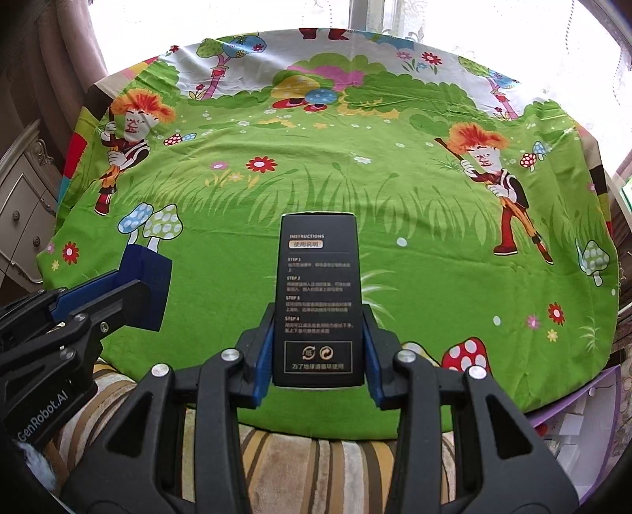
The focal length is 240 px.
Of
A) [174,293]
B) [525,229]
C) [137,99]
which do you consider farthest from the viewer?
[137,99]

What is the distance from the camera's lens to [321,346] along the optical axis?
9.3cm

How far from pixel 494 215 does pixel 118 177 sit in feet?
1.707

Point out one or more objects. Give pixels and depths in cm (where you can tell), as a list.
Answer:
- striped blanket [316, 463]
- black box [318, 301]: 10.1 cm

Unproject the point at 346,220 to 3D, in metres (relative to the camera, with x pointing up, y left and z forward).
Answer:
(0.012, -0.013, 0.119)

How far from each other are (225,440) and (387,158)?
318mm

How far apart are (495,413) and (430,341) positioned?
0.132 meters

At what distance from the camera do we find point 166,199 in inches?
9.84

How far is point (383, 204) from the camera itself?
246mm

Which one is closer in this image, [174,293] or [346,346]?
[346,346]

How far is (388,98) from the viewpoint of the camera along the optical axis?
36.5 cm

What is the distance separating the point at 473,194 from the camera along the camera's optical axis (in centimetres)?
26.4

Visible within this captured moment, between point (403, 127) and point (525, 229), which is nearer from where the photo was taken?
point (525, 229)

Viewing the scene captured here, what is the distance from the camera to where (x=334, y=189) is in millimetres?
259

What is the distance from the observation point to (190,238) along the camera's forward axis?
22.5 cm

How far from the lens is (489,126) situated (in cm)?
32.1

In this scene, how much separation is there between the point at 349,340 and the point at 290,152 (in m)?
0.263

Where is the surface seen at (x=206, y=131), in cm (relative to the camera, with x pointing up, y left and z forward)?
(19.1, 19.1, 34.5)
